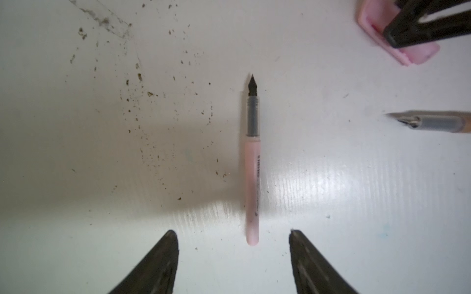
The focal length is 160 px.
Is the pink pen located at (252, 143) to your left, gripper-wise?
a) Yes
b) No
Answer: b) No
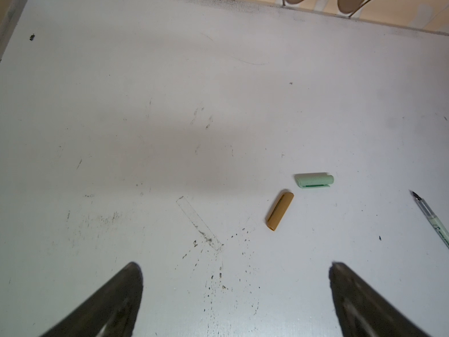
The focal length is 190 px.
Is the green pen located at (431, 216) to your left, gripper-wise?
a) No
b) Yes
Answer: a) No
